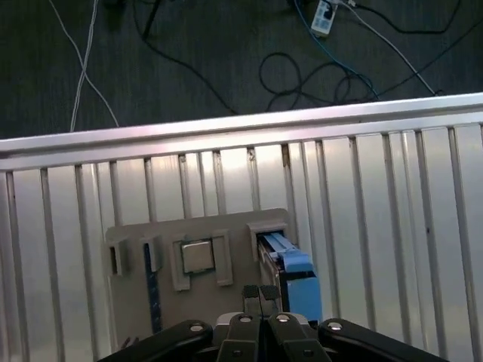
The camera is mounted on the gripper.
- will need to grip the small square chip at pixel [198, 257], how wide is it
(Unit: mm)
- I'd say 32 mm.
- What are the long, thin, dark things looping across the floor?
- They look like cables.
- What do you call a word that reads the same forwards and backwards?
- A palindrome
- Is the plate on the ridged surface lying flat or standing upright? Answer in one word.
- Flat
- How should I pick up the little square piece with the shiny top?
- Hold it gently by its edges and avoid touching its underside.
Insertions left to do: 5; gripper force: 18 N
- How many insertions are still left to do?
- There are 5 insertions left to do.
